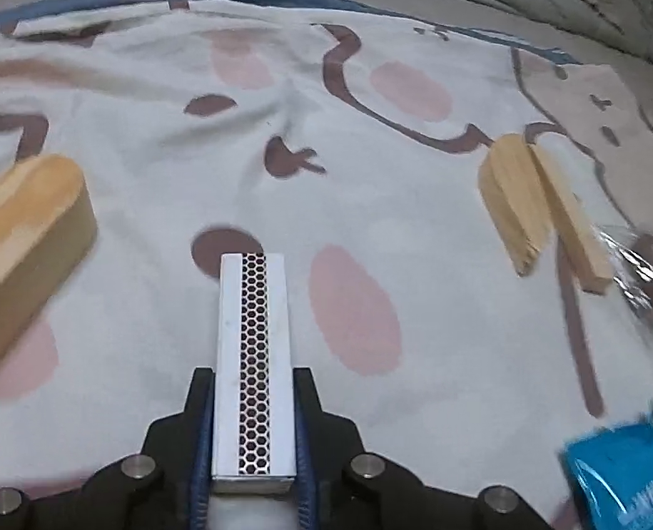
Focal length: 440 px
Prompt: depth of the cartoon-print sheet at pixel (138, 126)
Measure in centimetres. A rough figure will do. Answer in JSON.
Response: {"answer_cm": 17}

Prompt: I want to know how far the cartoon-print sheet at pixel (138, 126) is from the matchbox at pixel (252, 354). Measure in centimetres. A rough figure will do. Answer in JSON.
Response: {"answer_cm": 12}

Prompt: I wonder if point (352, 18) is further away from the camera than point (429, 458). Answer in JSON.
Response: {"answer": true}

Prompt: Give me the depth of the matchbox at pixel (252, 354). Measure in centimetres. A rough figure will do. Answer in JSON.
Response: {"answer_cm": 12}

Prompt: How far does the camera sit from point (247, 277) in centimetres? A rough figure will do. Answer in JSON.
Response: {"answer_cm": 13}

